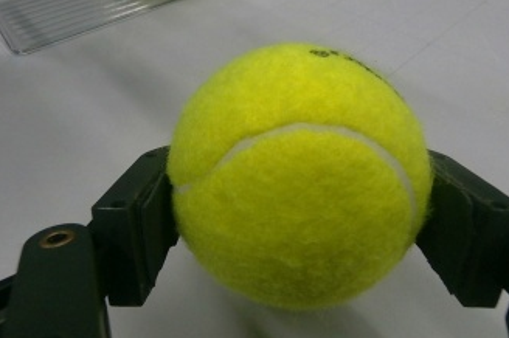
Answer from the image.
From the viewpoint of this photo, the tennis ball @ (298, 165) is 0.05 m away.
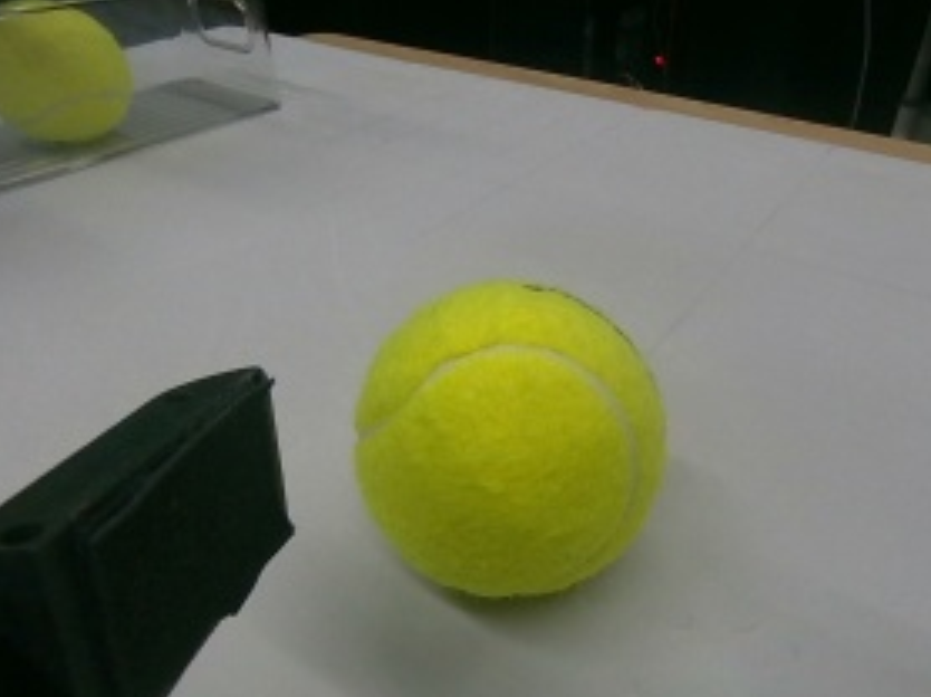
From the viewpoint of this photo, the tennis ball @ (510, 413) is 0.13 m away.
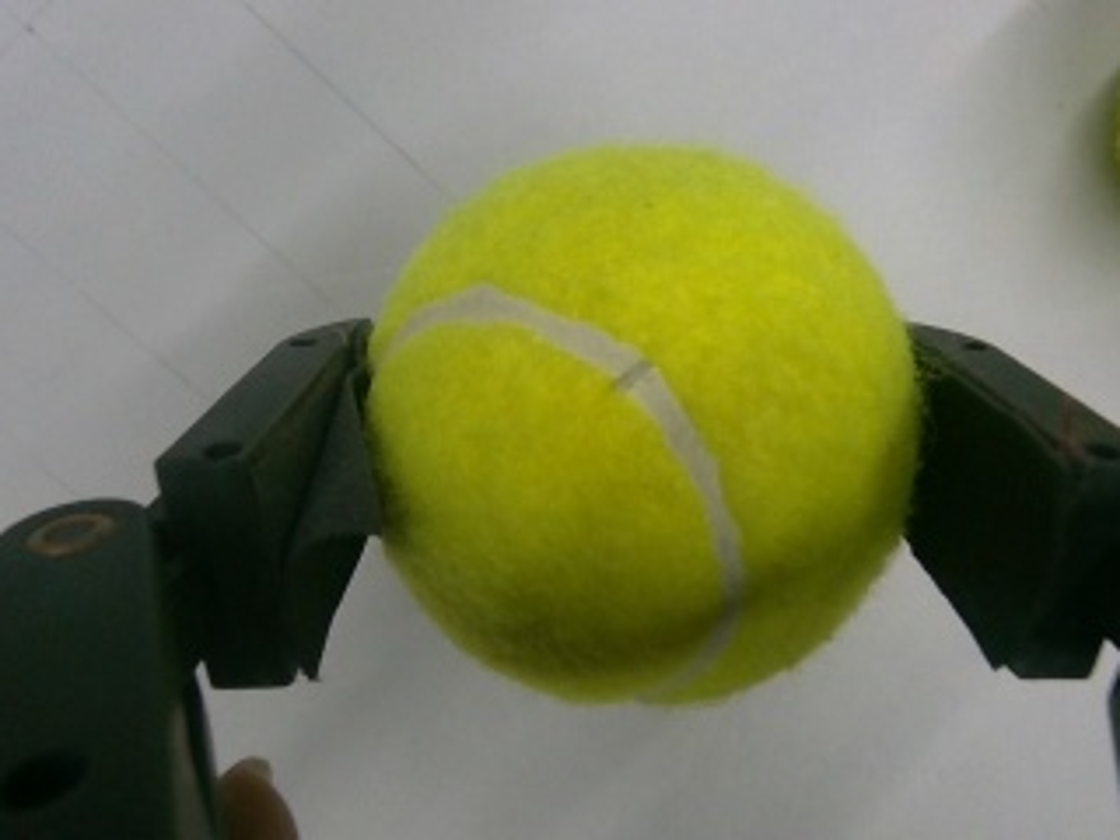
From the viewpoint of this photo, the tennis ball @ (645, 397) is 0.06 m away.
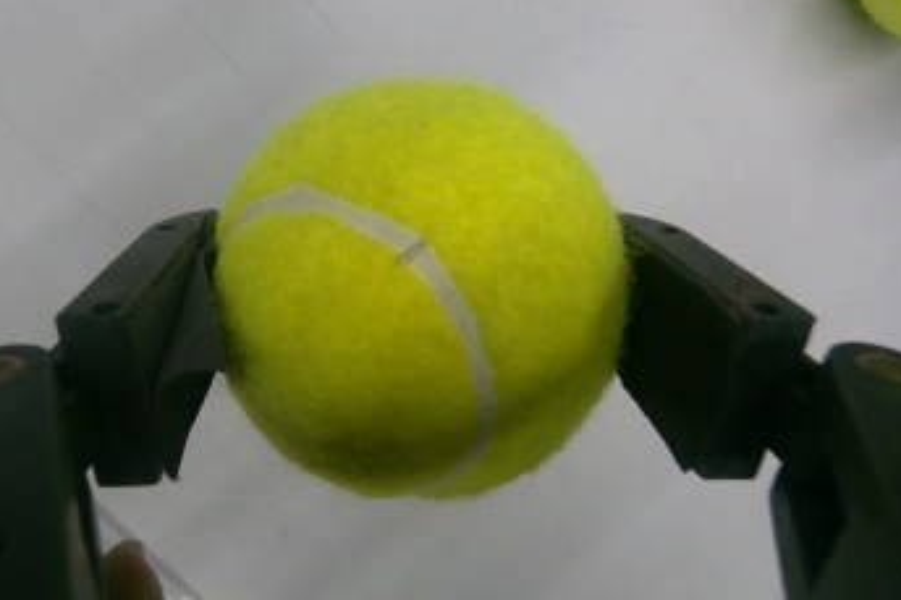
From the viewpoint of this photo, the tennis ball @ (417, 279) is 0.06 m away.
